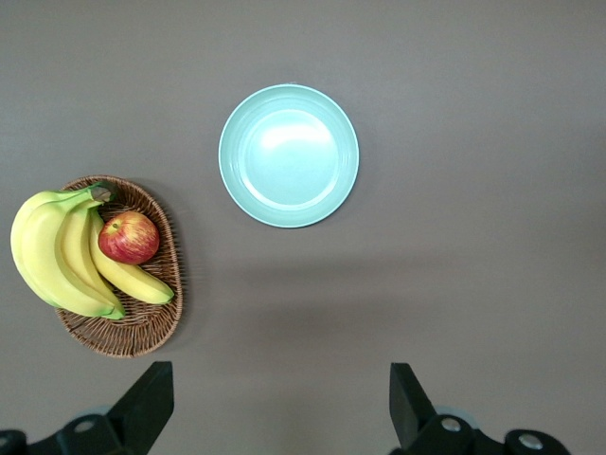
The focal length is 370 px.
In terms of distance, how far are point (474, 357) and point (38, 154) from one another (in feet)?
2.439

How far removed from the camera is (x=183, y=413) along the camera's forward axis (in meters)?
0.611

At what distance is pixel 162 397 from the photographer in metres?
0.139

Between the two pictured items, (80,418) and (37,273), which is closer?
(80,418)

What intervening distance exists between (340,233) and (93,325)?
419 millimetres

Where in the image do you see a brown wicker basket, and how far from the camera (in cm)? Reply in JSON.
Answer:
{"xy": [143, 331], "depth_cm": 58.0}

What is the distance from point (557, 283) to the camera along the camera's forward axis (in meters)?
0.544

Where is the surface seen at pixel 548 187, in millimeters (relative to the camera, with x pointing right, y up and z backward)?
(350, 64, -524)

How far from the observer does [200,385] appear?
1.972ft

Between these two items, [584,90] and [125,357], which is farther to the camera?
[125,357]

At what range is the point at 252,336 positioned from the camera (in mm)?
583

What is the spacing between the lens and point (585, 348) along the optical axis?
55.6cm

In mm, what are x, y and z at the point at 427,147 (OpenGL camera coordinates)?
(174, 121, -525)

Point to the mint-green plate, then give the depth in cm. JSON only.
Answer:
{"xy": [289, 154], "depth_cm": 53.2}

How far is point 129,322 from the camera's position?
0.584 meters

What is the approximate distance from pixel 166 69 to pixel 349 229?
1.165 feet

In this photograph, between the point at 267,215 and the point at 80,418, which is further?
the point at 267,215

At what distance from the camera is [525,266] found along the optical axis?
1.781ft

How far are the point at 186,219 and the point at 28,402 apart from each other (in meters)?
0.431
